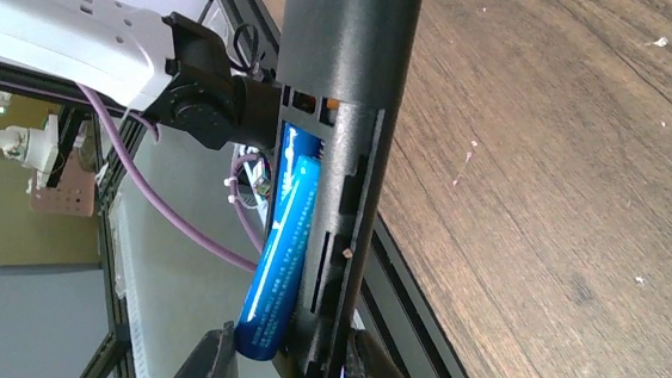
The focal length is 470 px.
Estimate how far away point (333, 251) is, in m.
0.083
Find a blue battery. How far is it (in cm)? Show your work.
Location: (270, 303)
Endpoints: (251, 358), (317, 160)
Size in pixels = sqrt((317 - 251)^2 + (358 - 160)^2) = 209 px
Physical size: about 4.2 cm
Distance = focal length * physical size / size in pixels = 470 * 4.2 / 209 = 9.4 cm
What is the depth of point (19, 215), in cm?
342.9
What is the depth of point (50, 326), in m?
3.210
